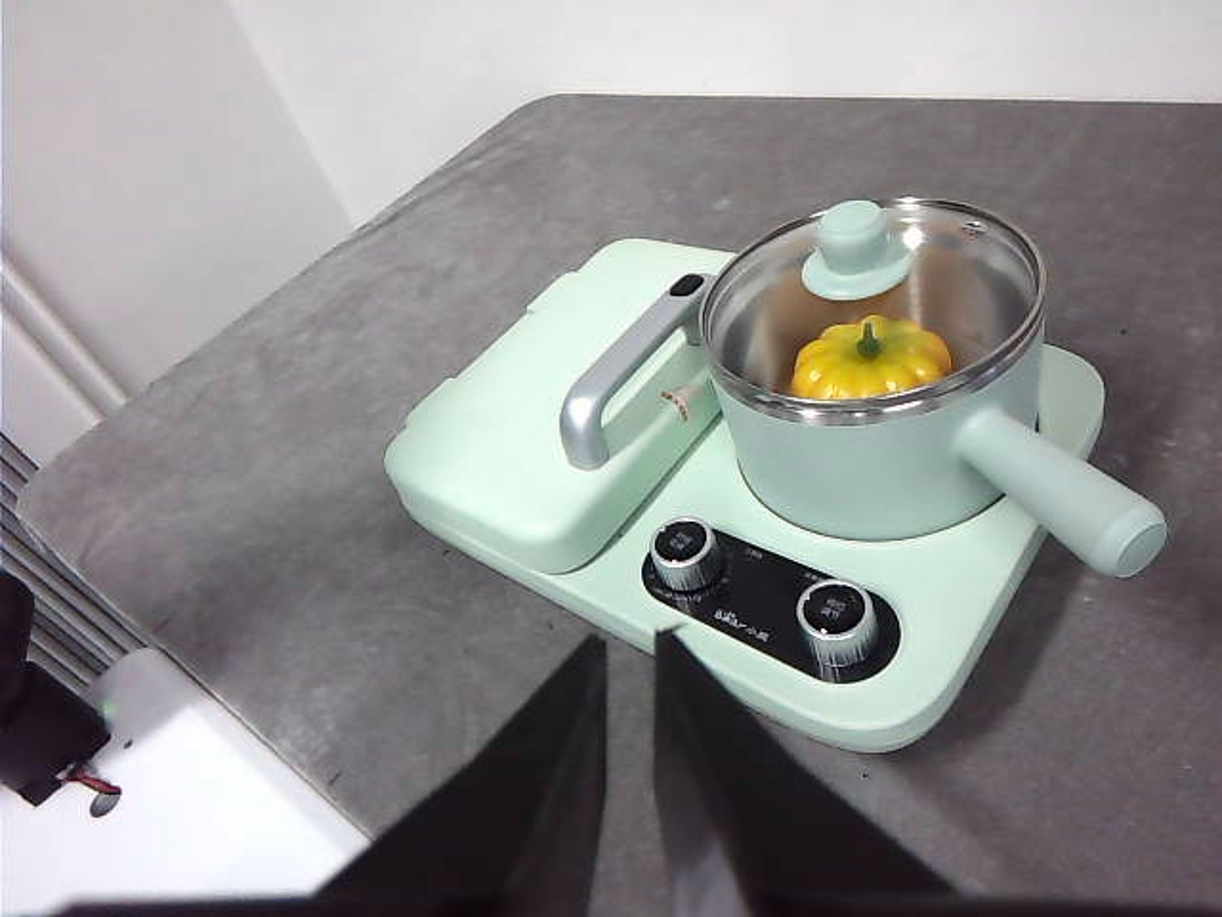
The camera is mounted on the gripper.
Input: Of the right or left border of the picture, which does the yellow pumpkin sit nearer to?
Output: right
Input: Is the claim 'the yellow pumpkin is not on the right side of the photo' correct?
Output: no
